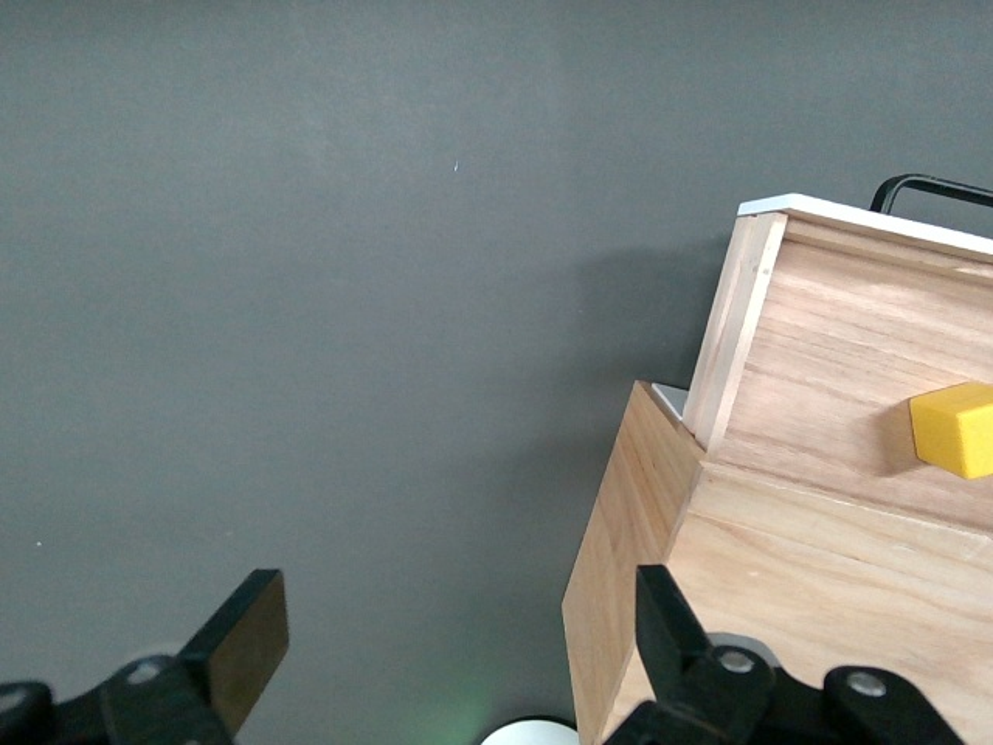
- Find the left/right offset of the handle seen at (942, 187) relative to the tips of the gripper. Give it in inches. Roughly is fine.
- 11 in to the right
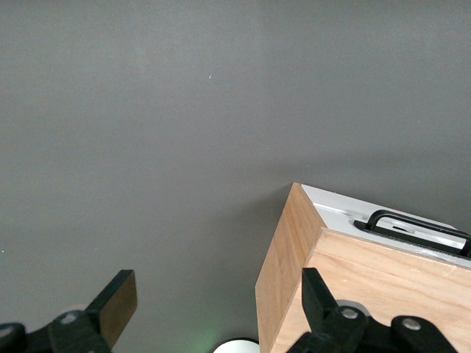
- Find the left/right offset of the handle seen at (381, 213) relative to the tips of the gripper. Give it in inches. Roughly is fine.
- 8 in to the right
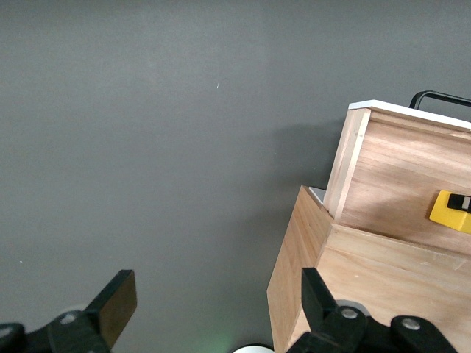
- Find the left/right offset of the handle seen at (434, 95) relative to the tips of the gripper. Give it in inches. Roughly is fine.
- 11 in to the right
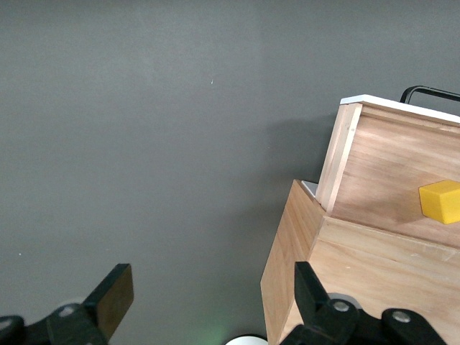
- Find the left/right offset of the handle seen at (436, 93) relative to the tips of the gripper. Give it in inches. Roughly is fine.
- 12 in to the right
